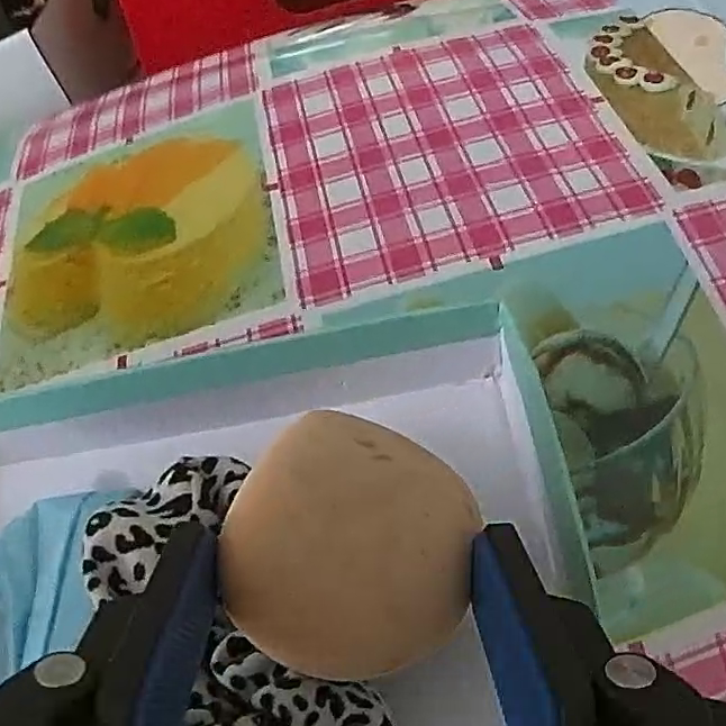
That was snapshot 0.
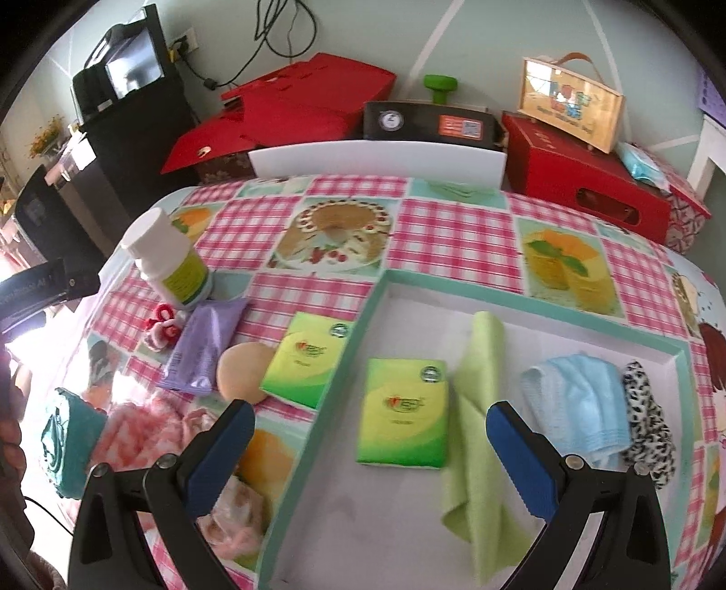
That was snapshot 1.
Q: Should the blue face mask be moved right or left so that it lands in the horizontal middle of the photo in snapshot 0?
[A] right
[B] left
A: A
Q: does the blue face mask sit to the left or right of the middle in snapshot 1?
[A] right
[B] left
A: A
